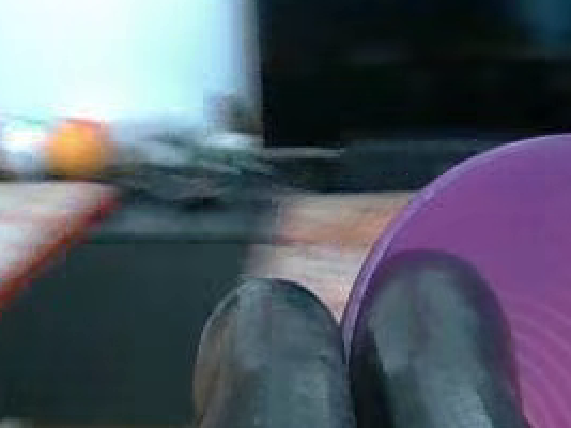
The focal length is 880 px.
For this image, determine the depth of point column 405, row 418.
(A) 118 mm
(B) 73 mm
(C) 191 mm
B
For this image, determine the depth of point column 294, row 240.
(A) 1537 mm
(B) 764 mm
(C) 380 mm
B
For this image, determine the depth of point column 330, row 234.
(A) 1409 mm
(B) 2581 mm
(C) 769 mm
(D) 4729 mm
C
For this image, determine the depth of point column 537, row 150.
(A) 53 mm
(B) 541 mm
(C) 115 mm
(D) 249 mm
C
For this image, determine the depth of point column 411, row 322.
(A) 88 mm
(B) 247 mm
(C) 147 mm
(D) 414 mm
A
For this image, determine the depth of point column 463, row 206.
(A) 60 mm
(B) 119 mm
B
